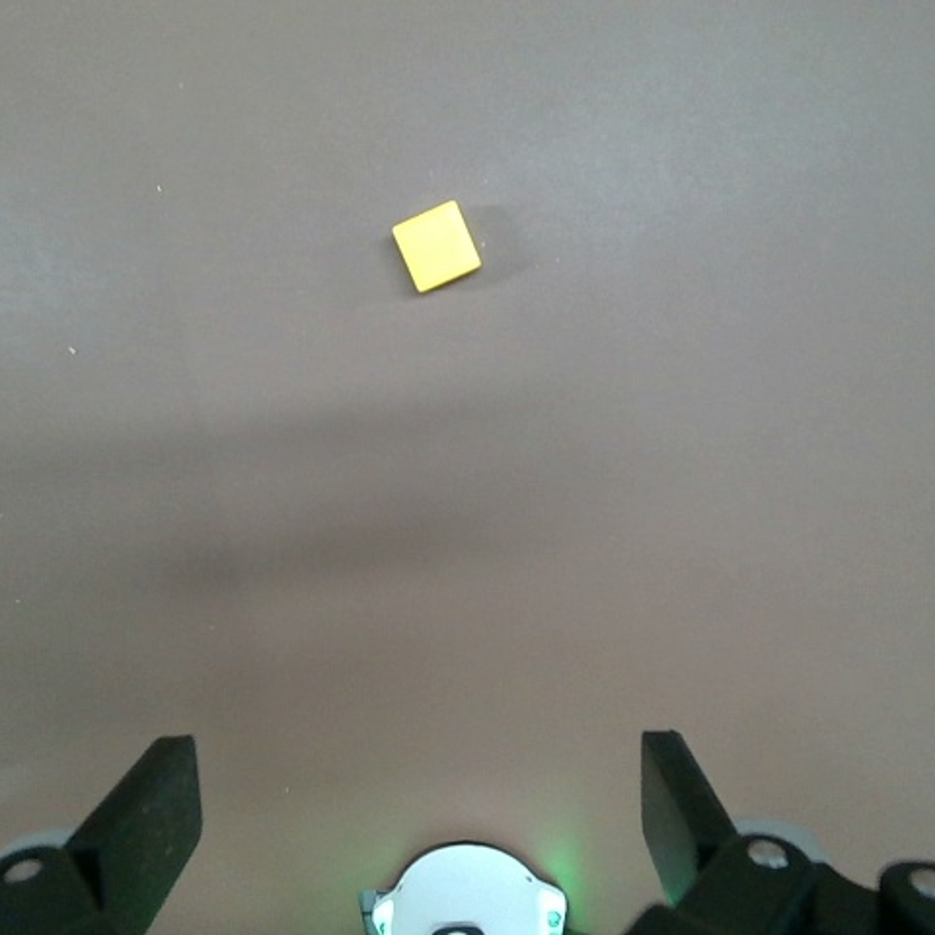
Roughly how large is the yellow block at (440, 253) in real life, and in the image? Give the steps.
Physical span ≈ 5.0 cm
Opposite edges: (423, 214), (451, 279)
Span in pixels = √((451 - 423)² + (279 - 214)²) = 71 px
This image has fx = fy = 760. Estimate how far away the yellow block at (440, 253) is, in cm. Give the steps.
Distance from the camera = focal length × physical span / span in pixels = 760 × 5.0 / 71 = 53.5 cm
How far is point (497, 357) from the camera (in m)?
0.606
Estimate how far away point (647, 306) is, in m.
0.591
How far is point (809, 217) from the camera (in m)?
0.571
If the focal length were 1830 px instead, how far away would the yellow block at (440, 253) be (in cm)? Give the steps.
Distance from the camera = focal length × physical span / span in pixels = 1830 × 5.0 / 71 = 128.9 cm
